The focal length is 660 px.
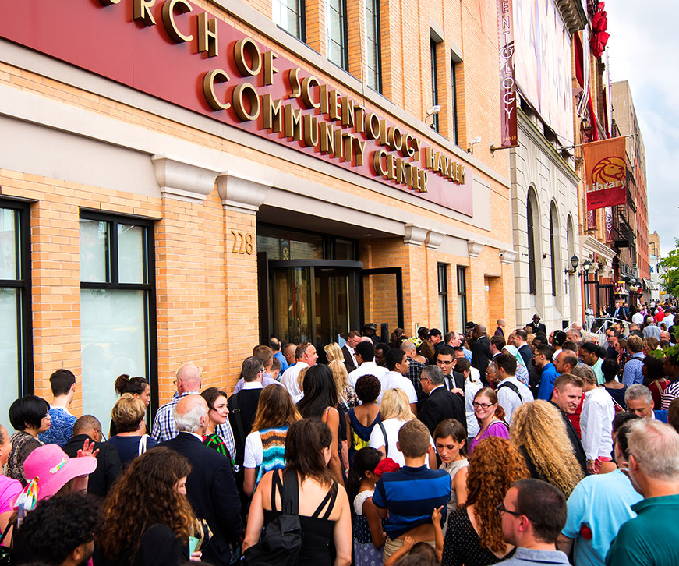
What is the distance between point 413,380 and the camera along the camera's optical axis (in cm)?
893

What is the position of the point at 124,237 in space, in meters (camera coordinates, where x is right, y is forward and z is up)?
(-2.50, 7.47, 0.53)

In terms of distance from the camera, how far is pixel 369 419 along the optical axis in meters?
6.23

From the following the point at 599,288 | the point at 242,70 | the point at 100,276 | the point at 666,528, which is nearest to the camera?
the point at 666,528

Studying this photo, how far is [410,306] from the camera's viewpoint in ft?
51.3

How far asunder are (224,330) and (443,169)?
10204 mm

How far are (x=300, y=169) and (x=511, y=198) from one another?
15465 millimetres

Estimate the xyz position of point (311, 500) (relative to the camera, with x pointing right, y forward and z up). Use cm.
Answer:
(-16, 367, -122)

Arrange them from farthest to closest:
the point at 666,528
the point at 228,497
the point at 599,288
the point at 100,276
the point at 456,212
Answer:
the point at 599,288, the point at 456,212, the point at 100,276, the point at 228,497, the point at 666,528

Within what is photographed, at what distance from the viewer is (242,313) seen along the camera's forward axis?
361 inches

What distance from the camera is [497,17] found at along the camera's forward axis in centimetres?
2354

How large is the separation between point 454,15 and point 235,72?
39.1 ft

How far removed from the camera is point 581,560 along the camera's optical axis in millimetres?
3520

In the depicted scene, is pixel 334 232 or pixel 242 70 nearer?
pixel 242 70

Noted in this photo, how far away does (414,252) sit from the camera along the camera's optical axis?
1598 centimetres

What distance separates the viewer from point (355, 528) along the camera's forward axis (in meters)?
4.26

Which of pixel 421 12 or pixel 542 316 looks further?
pixel 542 316

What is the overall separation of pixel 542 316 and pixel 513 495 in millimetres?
27135

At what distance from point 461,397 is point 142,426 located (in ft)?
11.5

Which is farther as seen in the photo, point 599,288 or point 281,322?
point 599,288

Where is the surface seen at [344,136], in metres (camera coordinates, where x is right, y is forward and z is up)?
(0.07, 12.24, 2.72)

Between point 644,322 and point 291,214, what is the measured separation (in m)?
20.3

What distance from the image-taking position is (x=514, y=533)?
284cm
